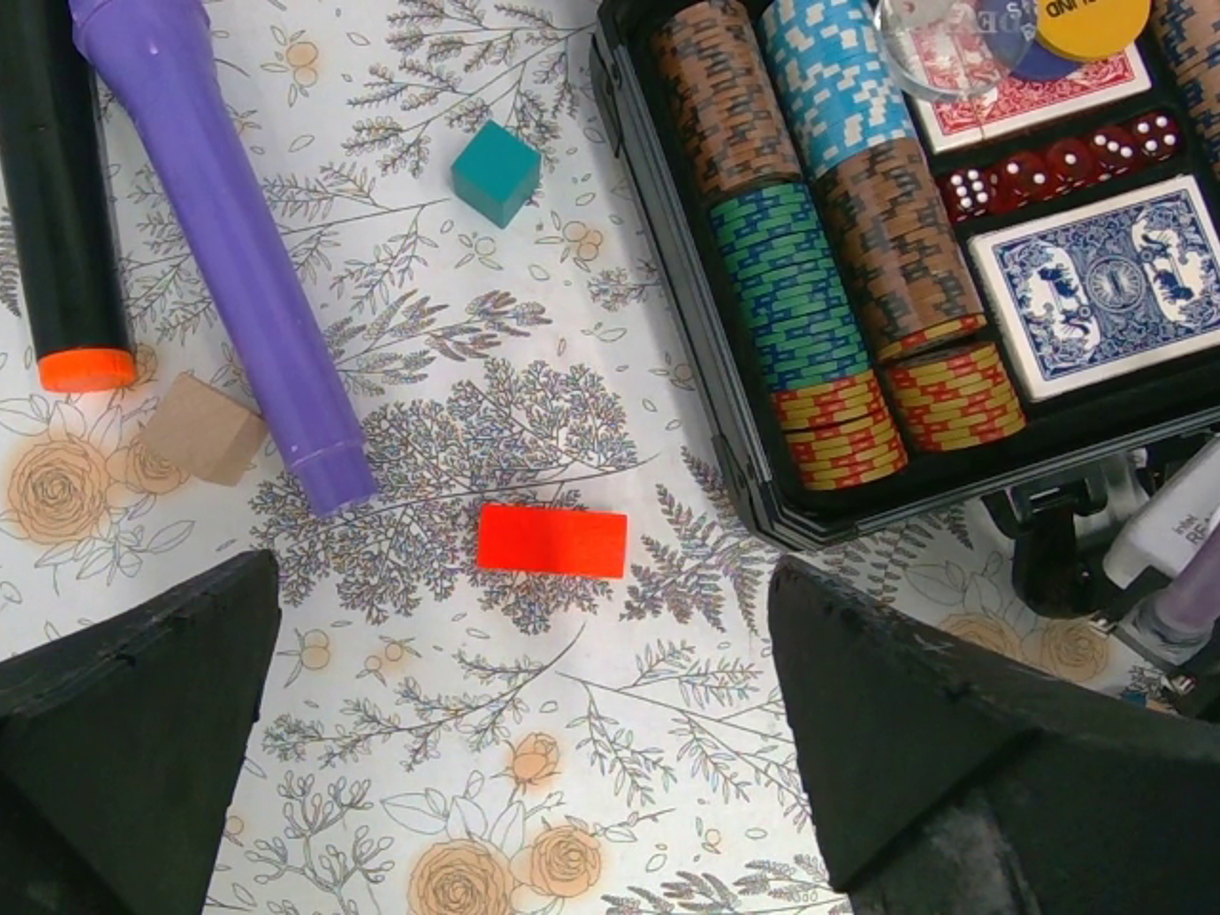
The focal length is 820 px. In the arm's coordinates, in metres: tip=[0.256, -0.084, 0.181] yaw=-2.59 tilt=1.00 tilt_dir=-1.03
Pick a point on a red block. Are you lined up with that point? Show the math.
Red block: pixel (555, 542)
Where the gripper would land if lowered straight down: (515, 571)
Error right in the image ≈ 0.016 m
Error up in the image ≈ 0.010 m
Image right, in the arm's axes = (cos(yaw), sin(yaw)) = (cos(-2.59), sin(-2.59)) = (-0.852, -0.524)
Image up, in the arm's axes = (-sin(yaw), cos(yaw)) = (0.524, -0.852)
Move = error right × image right + error up × image up = 0.016 × (-0.852, -0.524) + 0.010 × (0.524, -0.852) = (-0.008, -0.017) m
Goal = tip + move = (0.256, -0.084) + (-0.008, -0.017) = (0.248, -0.101) m
Length of the move = √((-0.008)² + (-0.017)²) = 0.019 m
Lined up (within 0.02 m)? 0.019 < 0.02, so yes
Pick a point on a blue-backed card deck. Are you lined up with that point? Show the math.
Blue-backed card deck: pixel (1110, 284)
Where the gripper would land if lowered straight down: (515, 571)
Error right in the image ≈ 0.224 m
Error up in the image ≈ 0.106 m
Image right, in the arm's axes = (cos(yaw), sin(yaw)) = (cos(-2.59), sin(-2.59)) = (-0.852, -0.524)
Image up, in the arm's axes = (-sin(yaw), cos(yaw)) = (0.524, -0.852)
Move = error right × image right + error up × image up = 0.224 × (-0.852, -0.524) + 0.106 × (0.524, -0.852) = (-0.135, -0.208) m
Goal = tip + move = (0.256, -0.084) + (-0.135, -0.208) = (0.121, -0.292) m
Length of the move = √((-0.135)² + (-0.208)²) = 0.248 m
Lined up (within 0.02 m)? 0.248 ≥ 0.02, so no
